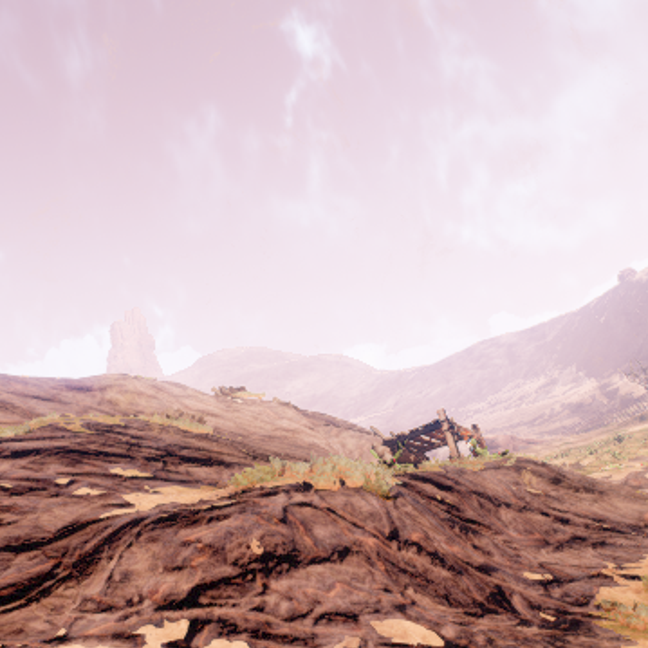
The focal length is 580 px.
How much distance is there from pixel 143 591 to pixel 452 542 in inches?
127

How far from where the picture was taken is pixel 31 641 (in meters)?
3.30

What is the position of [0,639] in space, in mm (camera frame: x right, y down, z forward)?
(-2119, 2079, 3313)

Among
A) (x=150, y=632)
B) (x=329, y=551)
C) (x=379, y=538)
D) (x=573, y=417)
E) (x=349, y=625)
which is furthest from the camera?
(x=573, y=417)

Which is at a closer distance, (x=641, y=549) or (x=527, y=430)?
(x=641, y=549)

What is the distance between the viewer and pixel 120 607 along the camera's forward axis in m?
3.80

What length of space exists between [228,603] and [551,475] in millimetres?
8762

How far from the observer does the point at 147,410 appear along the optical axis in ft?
46.3

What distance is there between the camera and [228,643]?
349cm

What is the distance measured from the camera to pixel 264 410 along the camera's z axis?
18.1 m

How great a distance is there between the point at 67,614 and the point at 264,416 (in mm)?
13946

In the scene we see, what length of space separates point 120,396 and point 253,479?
9.70 meters

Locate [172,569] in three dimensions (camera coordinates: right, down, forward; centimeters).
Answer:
(-119, 193, 417)

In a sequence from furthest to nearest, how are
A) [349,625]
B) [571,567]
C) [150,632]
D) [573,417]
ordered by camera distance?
1. [573,417]
2. [571,567]
3. [349,625]
4. [150,632]

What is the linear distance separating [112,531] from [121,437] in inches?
165

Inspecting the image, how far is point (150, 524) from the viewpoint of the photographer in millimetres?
4797

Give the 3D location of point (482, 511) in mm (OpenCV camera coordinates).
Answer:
(2062, 2553, 7711)

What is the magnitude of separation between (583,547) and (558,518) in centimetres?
137

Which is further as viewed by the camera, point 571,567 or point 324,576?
point 571,567

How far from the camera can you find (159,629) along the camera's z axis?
357 centimetres

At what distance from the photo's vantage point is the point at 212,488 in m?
7.26

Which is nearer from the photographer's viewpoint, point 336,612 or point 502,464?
point 336,612

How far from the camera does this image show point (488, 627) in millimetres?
4512
